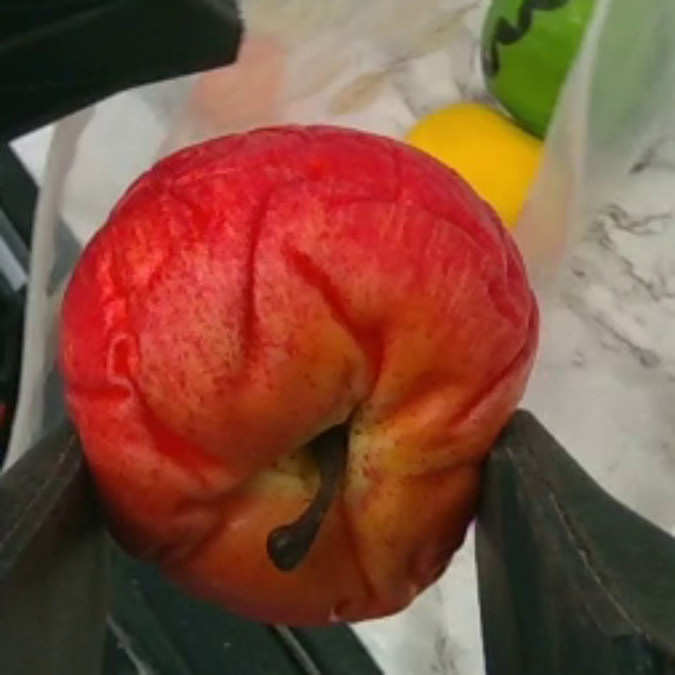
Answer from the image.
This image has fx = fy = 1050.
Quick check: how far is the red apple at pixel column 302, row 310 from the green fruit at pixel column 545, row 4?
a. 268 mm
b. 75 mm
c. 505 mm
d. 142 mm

a.

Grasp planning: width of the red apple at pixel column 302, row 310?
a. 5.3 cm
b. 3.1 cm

a.

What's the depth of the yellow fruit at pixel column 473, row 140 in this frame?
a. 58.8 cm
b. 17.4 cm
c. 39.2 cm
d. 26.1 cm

c.

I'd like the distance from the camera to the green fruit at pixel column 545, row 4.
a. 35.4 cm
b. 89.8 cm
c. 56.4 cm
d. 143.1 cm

a.

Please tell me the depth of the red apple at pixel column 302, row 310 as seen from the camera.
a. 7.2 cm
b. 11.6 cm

b.

